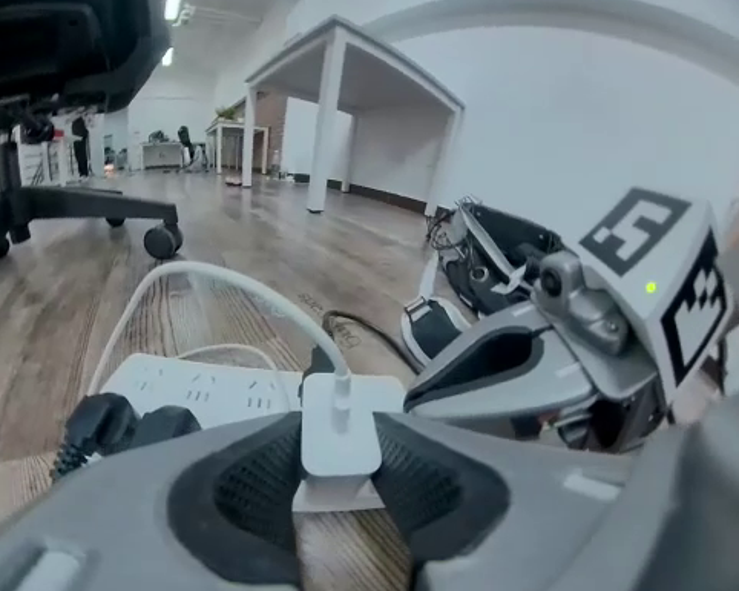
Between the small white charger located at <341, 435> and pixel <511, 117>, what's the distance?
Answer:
Just about 1656 millimetres.
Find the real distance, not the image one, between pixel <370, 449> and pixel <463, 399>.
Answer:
That's roughly 64 millimetres.
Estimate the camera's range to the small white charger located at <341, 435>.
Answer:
Looks like 84 millimetres.
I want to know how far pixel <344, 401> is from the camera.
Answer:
Roughly 92 millimetres.
